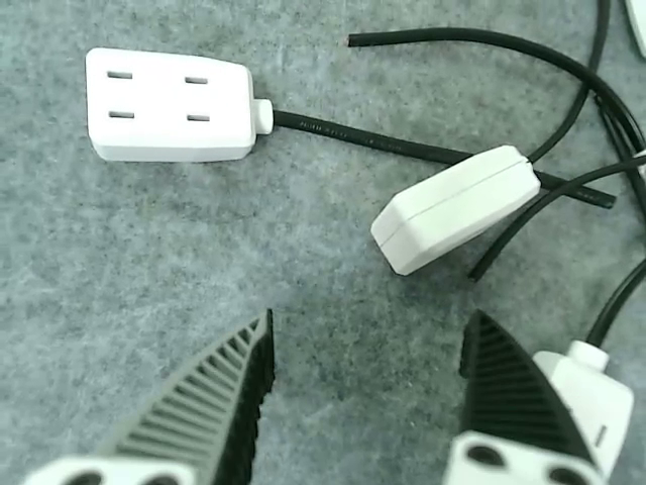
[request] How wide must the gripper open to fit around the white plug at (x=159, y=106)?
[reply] 32 millimeters.
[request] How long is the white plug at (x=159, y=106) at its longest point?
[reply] 56 millimeters.
